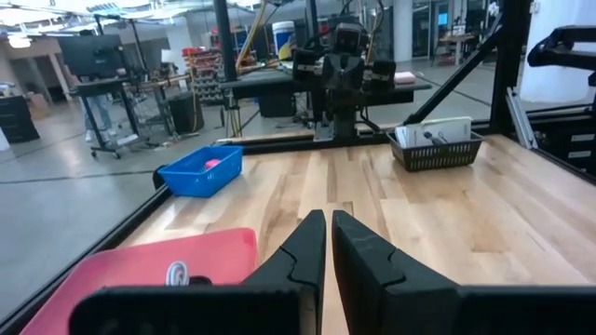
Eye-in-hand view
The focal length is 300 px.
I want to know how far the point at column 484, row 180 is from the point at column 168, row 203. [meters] About 0.470 meters
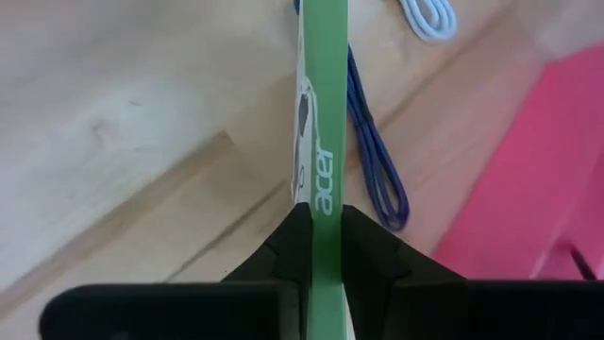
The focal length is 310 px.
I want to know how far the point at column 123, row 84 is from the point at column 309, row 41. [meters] About 0.102 meters
